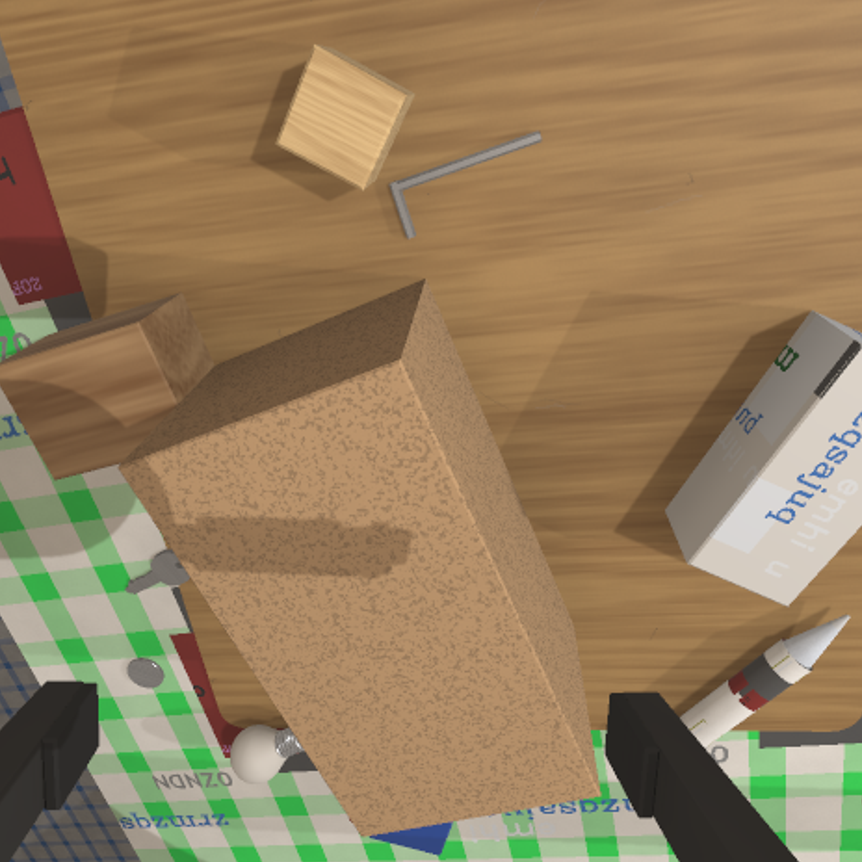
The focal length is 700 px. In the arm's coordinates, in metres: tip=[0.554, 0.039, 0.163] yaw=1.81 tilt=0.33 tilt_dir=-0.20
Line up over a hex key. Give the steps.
Hex key: pixel (450, 169)
Spot straight below the gripper: (409, 458)
Gap right in the picture ≈ 0.002 m
Gap up in the picture ≈ 0.071 m
Picture right, in the arm's axes = (cos(yaw), sin(yaw)) = (cos(1.81), sin(1.81)) = (-0.237, 0.972)
Picture up, in the arm's axes = (-sin(yaw), cos(yaw)) = (-0.972, -0.237)
Move = gap right × picture right + gap up × picture up = 0.002 × (-0.237, 0.972) + 0.071 × (-0.972, -0.237) = (-0.069, -0.015) m
Goal = tip + move = (0.554, 0.039) + (-0.069, -0.015) = (0.485, 0.024) m
Distance to move = √((-0.069)² + (-0.015)²) = 0.071 m
Lined up before moving (within 0.02 m)? 0.071 ≥ 0.02, so no
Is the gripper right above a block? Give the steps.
Block: pixel (104, 383)
Spot straight below the gripper: (409, 458)
Gap right in the picture ≈ -0.119 m
Gap up in the picture ≈ -0.008 m (as if seen from straight overhead; perspective puts the point's pixel above the landing spot)
Picture right, in the arm's axes = (cos(yaw), sin(yaw)) = (cos(1.81), sin(1.81)) = (-0.237, 0.972)
Picture up, in the arm's axes = (-sin(yaw), cos(yaw)) = (-0.972, -0.237)
Move = gap right × picture right + gap up × picture up = -0.119 × (-0.237, 0.972) + (-0.008) × (-0.972, -0.237) = (0.036, -0.114) m
Goal = tip + move = (0.554, 0.039) + (0.036, -0.114) = (0.590, -0.075) m
Distance to move = √(0.036² + (-0.114)²) = 0.120 m
Lined up (within 0.02 m)? 0.120 ≥ 0.02, so no
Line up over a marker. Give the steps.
Marker: pixel (758, 682)
Spot straight below the gripper: (409, 458)
Gap right in the picture ≈ 0.161 m
Gap up in the picture ≈ -0.139 m
Picture right, in the arm's axes = (cos(yaw), sin(yaw)) = (cos(1.81), sin(1.81)) = (-0.237, 0.972)
Picture up, in the arm's axes = (-sin(yaw), cos(yaw)) = (-0.972, -0.237)
Move = gap right × picture right + gap up × picture up = 0.161 × (-0.237, 0.972) + (-0.139) × (-0.972, -0.237) = (0.097, 0.189) m
Goal = tip + move = (0.554, 0.039) + (0.097, 0.189) = (0.651, 0.228) m
Distance to move = √(0.097² + 0.189²) = 0.212 m
Lined up before moving (within 0.02 m)? 0.212 ≥ 0.02, so no
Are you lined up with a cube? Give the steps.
Cube: pixel (344, 117)
Spot straight below the gripper: (409, 458)
Gap right in the picture ≈ -0.031 m
Gap up in the picture ≈ 0.087 m
Picture right, in the arm's axes = (cos(yaw), sin(yaw)) = (cos(1.81), sin(1.81)) = (-0.237, 0.972)
Picture up, in the arm's axes = (-sin(yaw), cos(yaw)) = (-0.972, -0.237)
Move = gap right × picture right + gap up × picture up = -0.031 × (-0.237, 0.972) + 0.087 × (-0.972, -0.237) = (-0.077, -0.051) m
Goal = tip + move = (0.554, 0.039) + (-0.077, -0.051) = (0.477, -0.012) m
Distance to move = √((-0.077)² + (-0.051)²) = 0.092 m
Lined up (within 0.02 m)? 0.092 ≥ 0.02, so no
